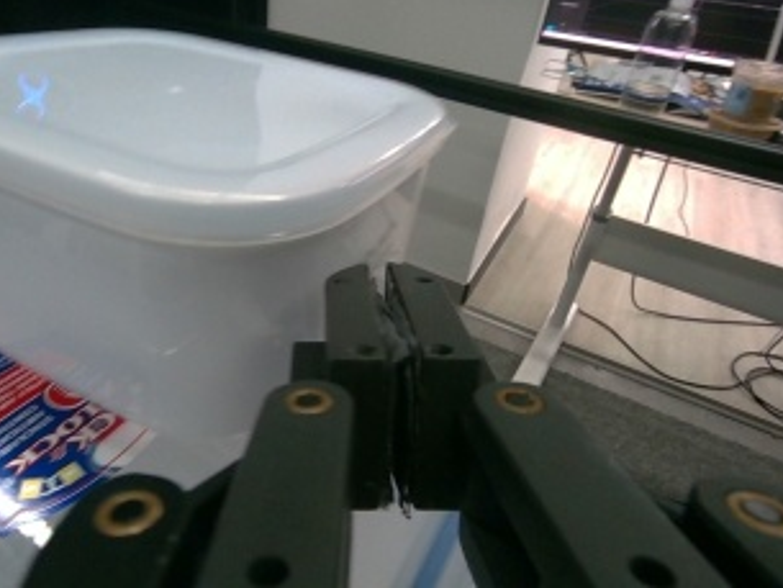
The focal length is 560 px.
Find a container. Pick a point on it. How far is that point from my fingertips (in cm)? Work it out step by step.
Where the fingertips would meet: at (374, 312), depth ≈ 11.2 cm
Container: at (763, 80), depth ≈ 88.4 cm
Ahead = object depth - fingertip depth = 88.4 - 11.2 = 77.2 cm
Right of the fingertips ≈ 68.4 cm
Down from the fingertips ≈ -32.3 cm
Straight-line distance = sqrt(ahead^2 + right^2 + down^2) = sqrt(77.2^2 + 68.4^2 + (-32.3)^2) = 108.1 cm
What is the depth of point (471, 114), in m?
1.420
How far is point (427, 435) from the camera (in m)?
0.080
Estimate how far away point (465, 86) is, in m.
0.871
